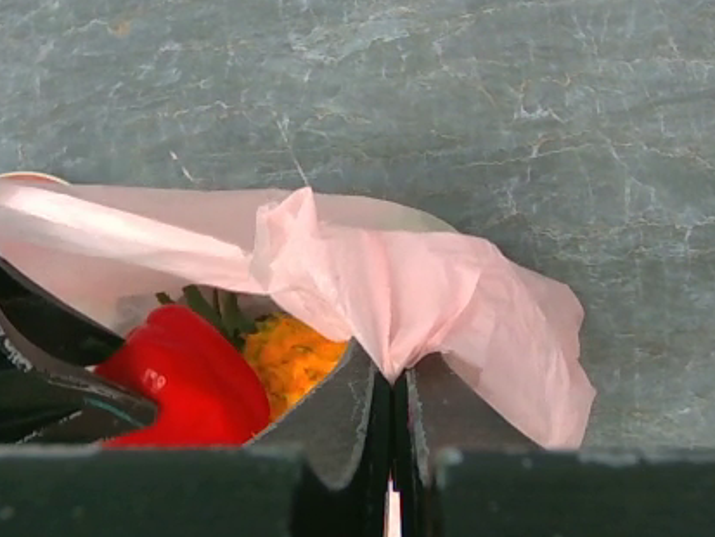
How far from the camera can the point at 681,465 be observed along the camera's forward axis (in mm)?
33

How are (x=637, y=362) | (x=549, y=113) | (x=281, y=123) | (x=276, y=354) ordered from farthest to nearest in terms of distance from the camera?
(x=281, y=123), (x=549, y=113), (x=637, y=362), (x=276, y=354)

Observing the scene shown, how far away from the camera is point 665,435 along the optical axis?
0.41 m

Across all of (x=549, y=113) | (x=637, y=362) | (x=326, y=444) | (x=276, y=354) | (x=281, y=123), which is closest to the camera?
(x=326, y=444)

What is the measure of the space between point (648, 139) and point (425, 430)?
423mm

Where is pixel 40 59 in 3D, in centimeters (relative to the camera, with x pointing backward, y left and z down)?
(-61.8, 28.5, -18.9)

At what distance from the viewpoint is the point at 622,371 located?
423mm

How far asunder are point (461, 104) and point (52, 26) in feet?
1.28

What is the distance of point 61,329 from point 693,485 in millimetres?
339

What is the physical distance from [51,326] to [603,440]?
0.32 meters

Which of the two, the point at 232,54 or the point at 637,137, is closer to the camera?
the point at 637,137

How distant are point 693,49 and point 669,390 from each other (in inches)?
9.22

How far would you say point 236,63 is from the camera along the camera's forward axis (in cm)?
55.5

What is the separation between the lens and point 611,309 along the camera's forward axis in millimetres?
432

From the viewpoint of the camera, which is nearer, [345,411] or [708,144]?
[345,411]

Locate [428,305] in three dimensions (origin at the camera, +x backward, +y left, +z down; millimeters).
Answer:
(-129, -14, 7)

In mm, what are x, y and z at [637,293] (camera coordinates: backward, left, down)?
(-429, -182, 16)

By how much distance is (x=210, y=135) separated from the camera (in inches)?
21.59

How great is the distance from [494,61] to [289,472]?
1.612 feet

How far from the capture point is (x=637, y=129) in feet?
1.47

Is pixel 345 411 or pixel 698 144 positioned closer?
pixel 345 411

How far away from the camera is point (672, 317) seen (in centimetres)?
42.0

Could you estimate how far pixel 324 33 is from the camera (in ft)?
1.76
